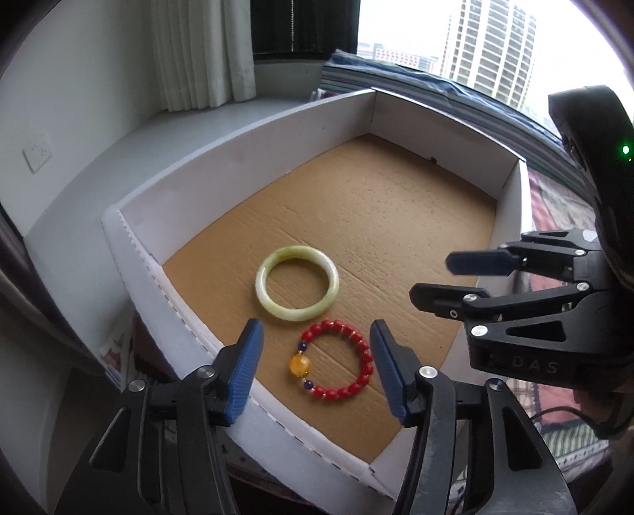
Question: So how far away from us is the surface at (402, 368) in this picture? (Unit: centimeters) Tell me briefly.
Answer: From where the picture was taken, the surface at (402, 368) is about 7.9 cm away.

Question: Between the surface at (486, 371) and the surface at (379, 302), how far is it? (Unit: centimeters) Tell me briefly.
Answer: The distance separating the surface at (379, 302) and the surface at (486, 371) is roughly 15.0 cm.

Question: What is the direct line distance between the surface at (367, 78) and the surface at (254, 410)? (Unit: centimeters) Tell me briefly.
Answer: Measured point to point, the surface at (367, 78) and the surface at (254, 410) are 71.5 cm apart.

Question: How far into the scene is the surface at (276, 405), counting from the camera? (Unit: centimeters) Tell me briefly.
Answer: The distance between the lens and the surface at (276, 405) is 16.4 cm.

